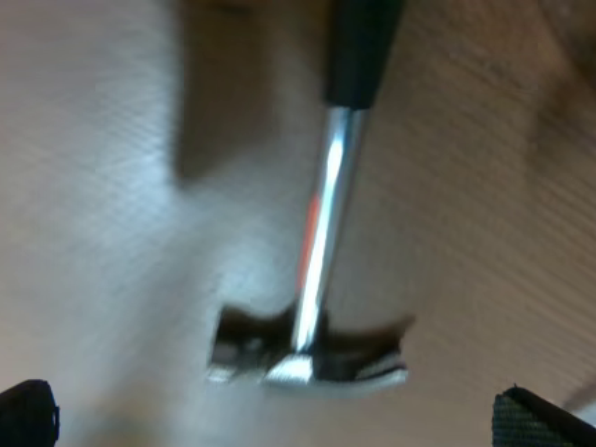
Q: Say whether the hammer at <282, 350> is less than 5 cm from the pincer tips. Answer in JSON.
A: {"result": false}
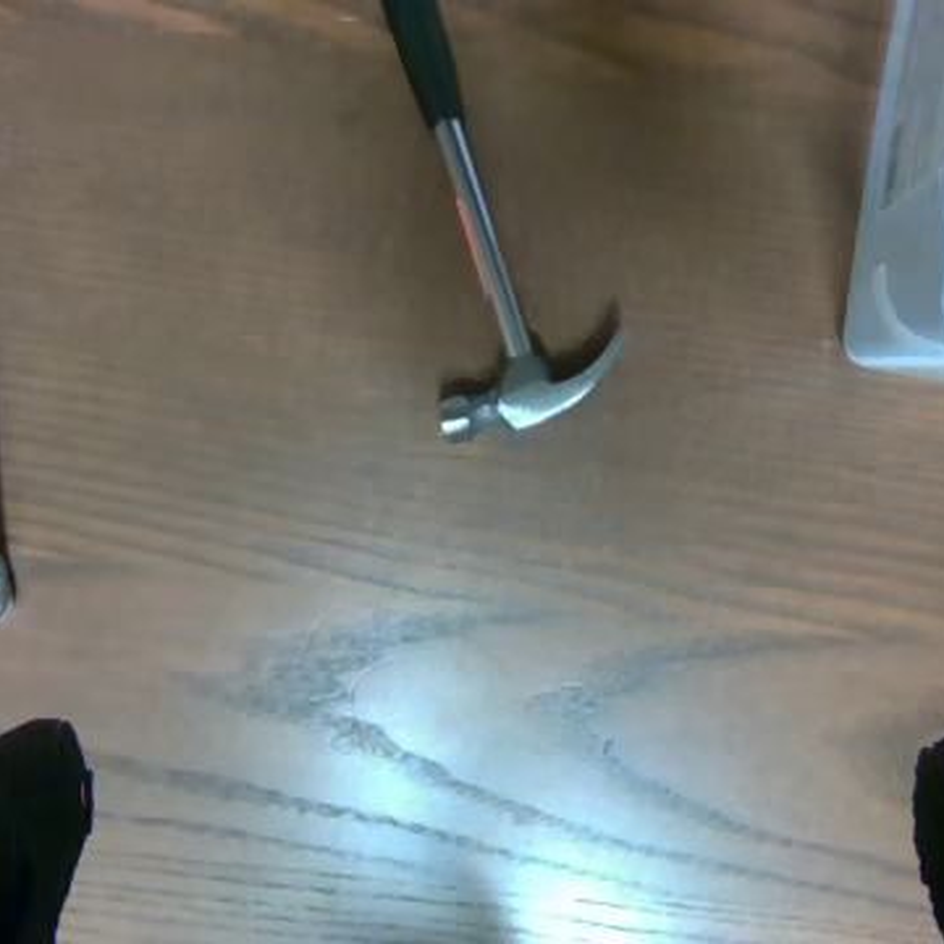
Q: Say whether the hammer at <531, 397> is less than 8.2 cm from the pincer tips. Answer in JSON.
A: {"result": false}
